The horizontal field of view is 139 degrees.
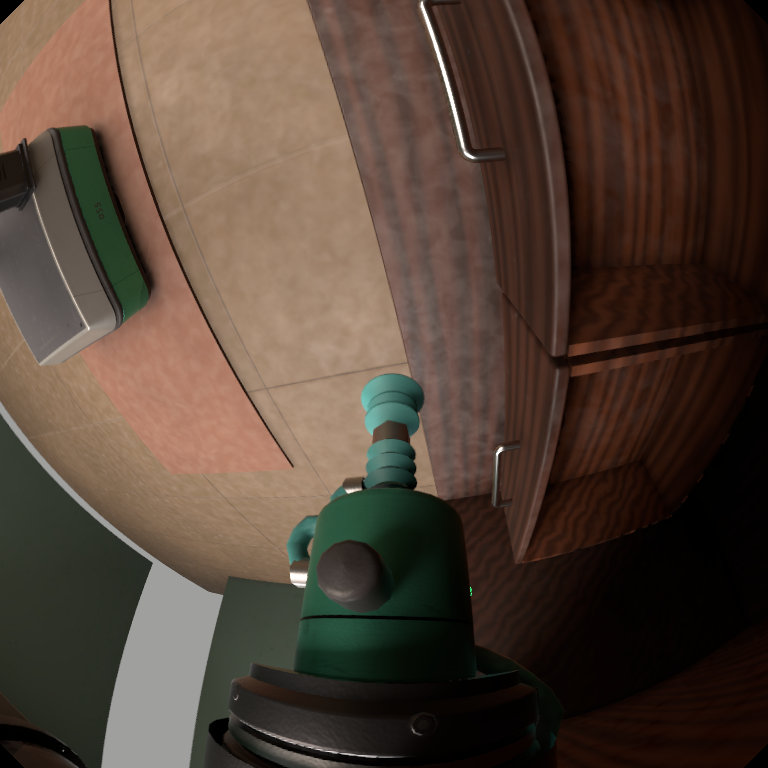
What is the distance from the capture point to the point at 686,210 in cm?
34.3

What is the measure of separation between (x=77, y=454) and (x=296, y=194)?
2.040m

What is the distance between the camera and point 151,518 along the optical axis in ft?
5.351

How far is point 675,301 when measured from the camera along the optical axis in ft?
1.039

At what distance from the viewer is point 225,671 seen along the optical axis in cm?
147.5

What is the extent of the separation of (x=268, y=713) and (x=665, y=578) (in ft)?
3.498

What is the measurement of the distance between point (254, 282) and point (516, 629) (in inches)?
42.65

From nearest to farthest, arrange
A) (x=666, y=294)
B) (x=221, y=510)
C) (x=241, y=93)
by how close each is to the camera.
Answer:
(x=666, y=294), (x=241, y=93), (x=221, y=510)

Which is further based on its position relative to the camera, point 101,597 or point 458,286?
point 101,597

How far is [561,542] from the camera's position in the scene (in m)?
0.681

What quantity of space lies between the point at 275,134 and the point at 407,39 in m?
0.322

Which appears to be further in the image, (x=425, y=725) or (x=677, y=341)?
(x=677, y=341)

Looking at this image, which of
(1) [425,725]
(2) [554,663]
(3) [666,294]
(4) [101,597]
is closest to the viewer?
(1) [425,725]

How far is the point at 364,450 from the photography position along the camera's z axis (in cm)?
101.6

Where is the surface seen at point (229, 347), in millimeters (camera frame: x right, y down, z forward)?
(-422, -100, 793)

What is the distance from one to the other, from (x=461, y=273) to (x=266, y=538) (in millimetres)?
1652

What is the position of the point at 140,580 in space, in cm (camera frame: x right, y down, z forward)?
(-266.5, 215.1, 226.3)

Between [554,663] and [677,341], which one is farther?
[554,663]

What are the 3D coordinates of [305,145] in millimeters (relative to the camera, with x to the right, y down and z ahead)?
(-156, -475, 494)

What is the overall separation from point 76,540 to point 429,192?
3.669m

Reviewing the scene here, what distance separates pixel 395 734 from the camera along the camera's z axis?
0.87 inches

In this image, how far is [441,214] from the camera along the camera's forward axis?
475 mm

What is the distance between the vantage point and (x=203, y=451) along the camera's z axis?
106.5 centimetres
